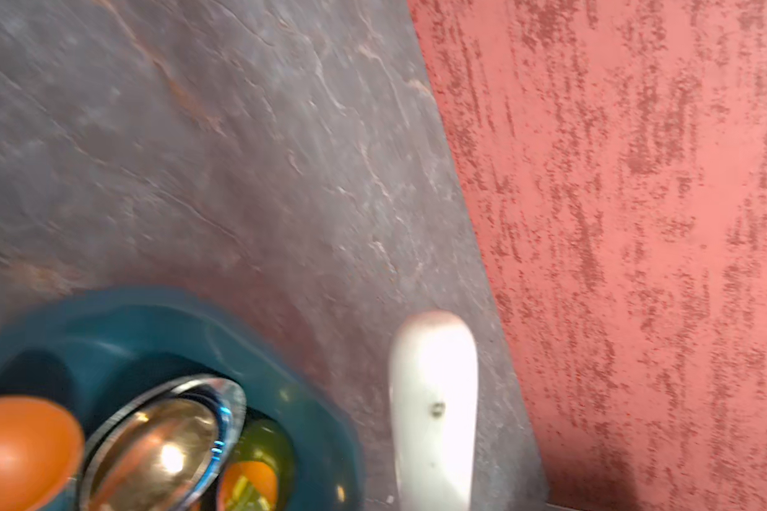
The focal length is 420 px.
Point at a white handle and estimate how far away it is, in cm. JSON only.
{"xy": [431, 363], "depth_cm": 6.6}
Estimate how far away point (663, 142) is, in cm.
37.1
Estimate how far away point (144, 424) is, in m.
0.158
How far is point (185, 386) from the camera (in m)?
0.171
